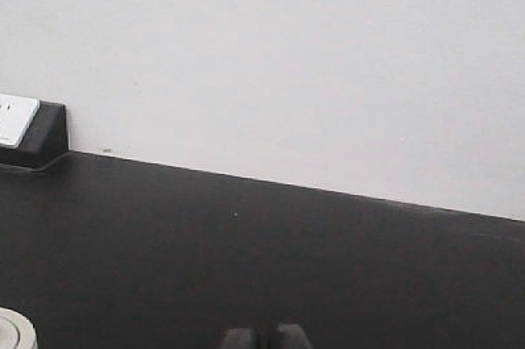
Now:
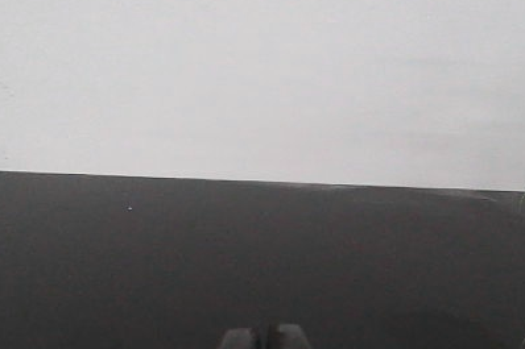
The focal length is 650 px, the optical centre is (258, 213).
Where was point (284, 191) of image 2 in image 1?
[384, 211]
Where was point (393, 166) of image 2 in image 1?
[498, 197]
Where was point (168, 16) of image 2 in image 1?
[293, 32]
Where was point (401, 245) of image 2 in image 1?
[494, 289]
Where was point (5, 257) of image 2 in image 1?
[125, 255]
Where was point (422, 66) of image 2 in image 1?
out of view
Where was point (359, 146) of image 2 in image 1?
[466, 174]
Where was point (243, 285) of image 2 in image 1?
[334, 314]
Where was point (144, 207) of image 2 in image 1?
[250, 214]
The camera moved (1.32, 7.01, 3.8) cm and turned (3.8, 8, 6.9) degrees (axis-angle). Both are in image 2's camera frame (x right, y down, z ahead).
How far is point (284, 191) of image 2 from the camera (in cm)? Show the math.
In image 1: (384, 211)
Lens distortion: small
Without the rotation = (384, 211) rotated by (-3.8, -8, -6.9) degrees = (293, 244)
Shift in y = 244 − 191 = 53 px
Pixels from centre = 244 − 213 = 31 px
Depth = (focal length × move down − pixels from centre × move ahead) / shift = (650 × 7.01 − 31 × 3.8) / 53 = (4556.5 − 117.8) / 53 = 4438.7 / 53 = 83.7 cm
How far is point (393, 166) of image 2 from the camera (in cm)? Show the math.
In image 1: (498, 197)
Lens distortion: small
Without the rotation = (498, 197) rotated by (-3.8, -8, -6.9) degrees = (398, 218)
Shift in y = 218 − 166 = 52 px
Pixels from centre = 218 − 213 = 5 px
Depth = (focal length × move down − pixels from centre × move ahead) / shift = (650 × 7.01 − 5 × 3.8) / 52 = (4556.5 − 19) / 52 = 4537.5 / 52 = 87.3 cm
